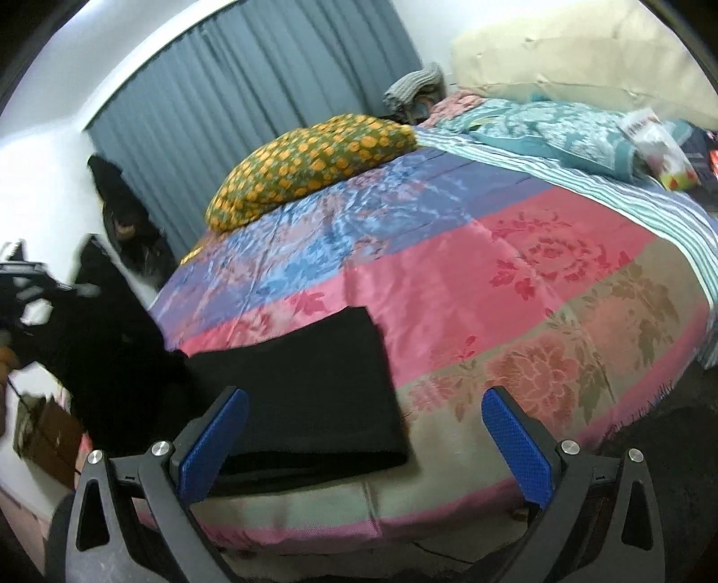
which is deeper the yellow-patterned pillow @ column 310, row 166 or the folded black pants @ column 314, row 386 yellow-patterned pillow
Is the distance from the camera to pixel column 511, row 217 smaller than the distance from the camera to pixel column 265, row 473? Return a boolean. false
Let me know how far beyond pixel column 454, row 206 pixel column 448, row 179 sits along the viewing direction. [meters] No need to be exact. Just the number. 0.12
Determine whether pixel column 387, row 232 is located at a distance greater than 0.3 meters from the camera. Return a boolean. true
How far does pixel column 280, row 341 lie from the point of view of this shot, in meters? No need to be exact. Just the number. 0.32
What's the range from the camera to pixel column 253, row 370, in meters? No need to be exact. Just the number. 0.30
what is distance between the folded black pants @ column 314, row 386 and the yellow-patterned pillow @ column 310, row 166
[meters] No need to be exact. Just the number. 0.92
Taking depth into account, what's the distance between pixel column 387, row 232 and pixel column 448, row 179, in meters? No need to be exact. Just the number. 0.26
